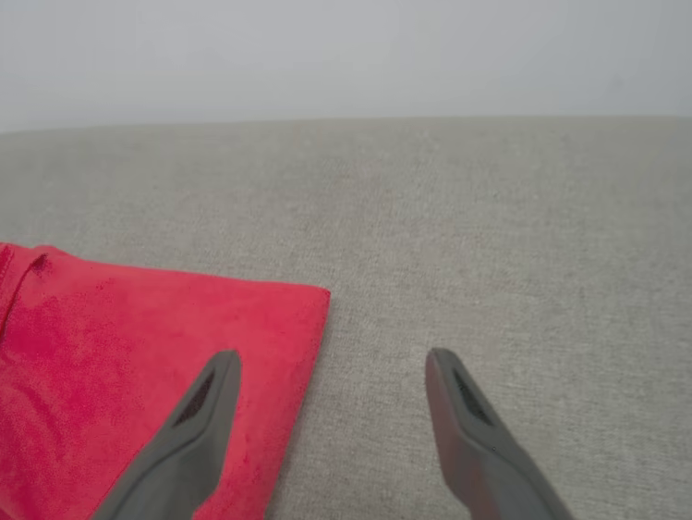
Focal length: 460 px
Question: Need depth of point column 190, row 152 from the camera. Reply in plain English.
Answer: The distance between the lens and point column 190, row 152 is 15.7 inches.

Question: Need depth of point column 39, row 481 from the camera. Reply in plain English.
Answer: The distance between the lens and point column 39, row 481 is 6.4 inches.

Question: Need depth of point column 633, row 164 from the camera. Reply in plain English.
Answer: The distance between the lens and point column 633, row 164 is 12.3 inches.

Question: Need depth of point column 62, row 492 from the camera. Reply in plain English.
Answer: The distance between the lens and point column 62, row 492 is 6.3 inches.

